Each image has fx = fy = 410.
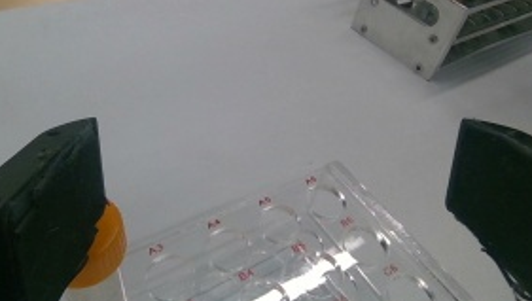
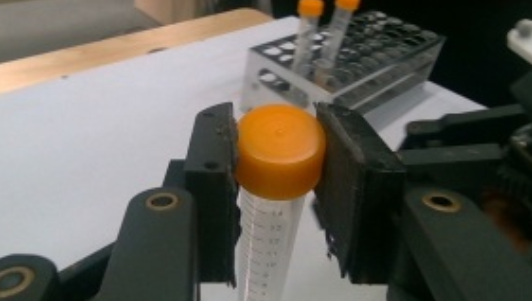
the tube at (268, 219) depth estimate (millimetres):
108
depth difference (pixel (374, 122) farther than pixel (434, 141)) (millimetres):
260
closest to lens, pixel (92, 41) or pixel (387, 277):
pixel (387, 277)
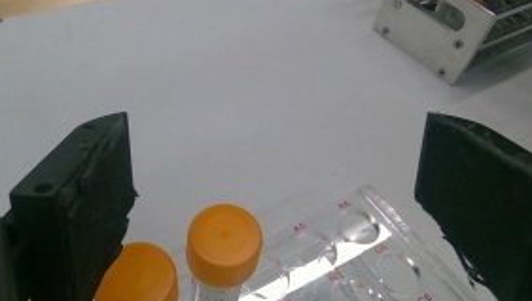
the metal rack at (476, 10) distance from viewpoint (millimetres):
334
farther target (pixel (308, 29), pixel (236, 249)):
pixel (308, 29)
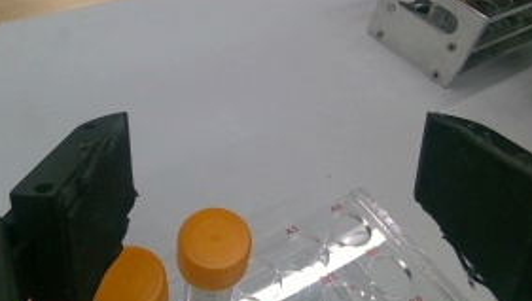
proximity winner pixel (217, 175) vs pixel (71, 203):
pixel (71, 203)
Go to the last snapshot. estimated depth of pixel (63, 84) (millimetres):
311
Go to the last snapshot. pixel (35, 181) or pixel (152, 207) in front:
pixel (35, 181)
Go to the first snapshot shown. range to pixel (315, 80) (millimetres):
353
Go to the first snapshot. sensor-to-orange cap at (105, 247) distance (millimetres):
86
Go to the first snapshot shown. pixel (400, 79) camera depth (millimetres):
375
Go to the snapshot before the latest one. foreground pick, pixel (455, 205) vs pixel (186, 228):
pixel (455, 205)
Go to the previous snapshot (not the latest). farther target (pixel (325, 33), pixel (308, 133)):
pixel (325, 33)
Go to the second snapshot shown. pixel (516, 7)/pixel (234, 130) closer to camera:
pixel (234, 130)
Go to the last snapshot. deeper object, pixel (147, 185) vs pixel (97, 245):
pixel (147, 185)
